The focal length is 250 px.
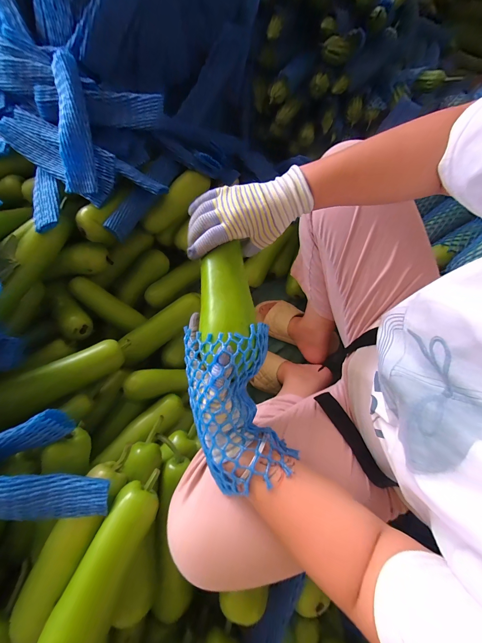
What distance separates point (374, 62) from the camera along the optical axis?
606 millimetres

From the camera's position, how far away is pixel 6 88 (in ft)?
1.585

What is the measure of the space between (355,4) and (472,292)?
771 millimetres

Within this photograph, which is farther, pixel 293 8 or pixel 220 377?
pixel 293 8

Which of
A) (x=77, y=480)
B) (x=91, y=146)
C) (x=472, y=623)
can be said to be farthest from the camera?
(x=91, y=146)

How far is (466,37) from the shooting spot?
2.684 feet

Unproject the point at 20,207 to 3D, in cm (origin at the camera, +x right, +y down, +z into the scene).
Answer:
(-47.7, -24.7, 54.7)

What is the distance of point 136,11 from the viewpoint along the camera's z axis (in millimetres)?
466

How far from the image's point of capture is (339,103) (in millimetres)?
611

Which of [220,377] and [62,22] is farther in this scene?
[62,22]

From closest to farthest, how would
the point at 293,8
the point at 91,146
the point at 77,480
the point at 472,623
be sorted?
1. the point at 472,623
2. the point at 77,480
3. the point at 91,146
4. the point at 293,8

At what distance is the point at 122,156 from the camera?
519mm

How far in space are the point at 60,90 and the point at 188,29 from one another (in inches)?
11.10

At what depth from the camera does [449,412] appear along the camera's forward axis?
200mm

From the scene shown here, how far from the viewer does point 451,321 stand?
21.5 centimetres

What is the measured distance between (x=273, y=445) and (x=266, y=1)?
31.91 inches

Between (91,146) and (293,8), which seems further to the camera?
(293,8)

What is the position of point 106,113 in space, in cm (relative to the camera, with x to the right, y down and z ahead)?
(-26.5, -40.8, 49.6)

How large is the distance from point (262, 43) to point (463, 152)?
1.884ft

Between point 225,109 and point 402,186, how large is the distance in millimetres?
538

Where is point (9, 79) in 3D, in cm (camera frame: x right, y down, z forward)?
(-43.1, -45.1, 47.1)

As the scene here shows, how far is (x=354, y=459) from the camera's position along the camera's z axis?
1.149 feet

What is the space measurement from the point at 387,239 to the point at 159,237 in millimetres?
528
